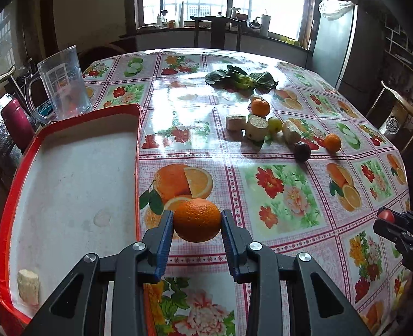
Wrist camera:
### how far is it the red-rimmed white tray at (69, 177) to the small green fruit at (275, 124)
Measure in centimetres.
Approximately 30.8 cm.

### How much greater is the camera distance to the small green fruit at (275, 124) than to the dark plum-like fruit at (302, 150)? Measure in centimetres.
3.3 cm.

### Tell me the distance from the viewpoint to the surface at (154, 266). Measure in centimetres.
I'd estimate 6.6 cm.

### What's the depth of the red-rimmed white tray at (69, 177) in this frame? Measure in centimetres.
It's 16.5 cm away.

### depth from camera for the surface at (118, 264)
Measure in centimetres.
Depth: 5.8 cm.

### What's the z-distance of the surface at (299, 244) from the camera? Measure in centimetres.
The surface at (299, 244) sits about 14.1 cm away.

